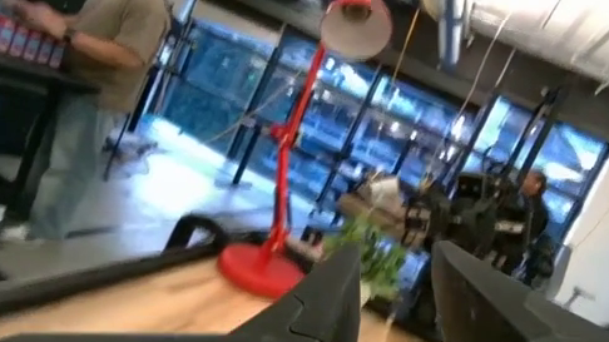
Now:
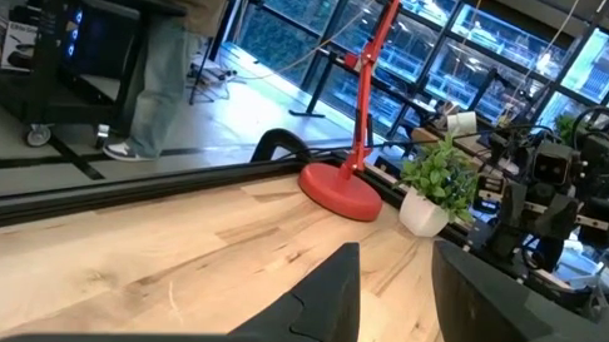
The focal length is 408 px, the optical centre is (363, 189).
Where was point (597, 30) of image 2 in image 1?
[498, 100]
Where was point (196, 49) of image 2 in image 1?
[111, 125]
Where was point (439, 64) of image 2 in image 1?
[362, 132]
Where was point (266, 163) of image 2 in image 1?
[181, 251]
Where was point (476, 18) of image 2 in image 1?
[394, 89]
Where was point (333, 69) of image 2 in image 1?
[260, 139]
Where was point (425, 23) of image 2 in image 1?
[347, 94]
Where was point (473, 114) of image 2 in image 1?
[395, 180]
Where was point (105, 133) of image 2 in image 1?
[0, 216]
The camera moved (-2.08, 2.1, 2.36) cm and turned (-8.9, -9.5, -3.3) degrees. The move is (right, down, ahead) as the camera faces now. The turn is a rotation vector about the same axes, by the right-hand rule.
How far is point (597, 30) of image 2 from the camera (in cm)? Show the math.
In image 1: (498, 100)
Lens distortion: small
With the camera's turn undone = (498, 100) rotated by (8.9, 9.5, 3.3) degrees = (595, 32)
Parallax in x = 595 - 597 = -2 px, too small to triangulate
Depth by eye: about 412.3 cm
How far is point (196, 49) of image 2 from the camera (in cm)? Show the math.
In image 1: (111, 125)
Lens distortion: small
With the camera's turn undone = (111, 125) rotated by (8.9, 9.5, 3.3) degrees = (195, 54)
Parallax in y = 54 - 49 = 5 px, too small to triangulate
Depth by eye: about 209.0 cm
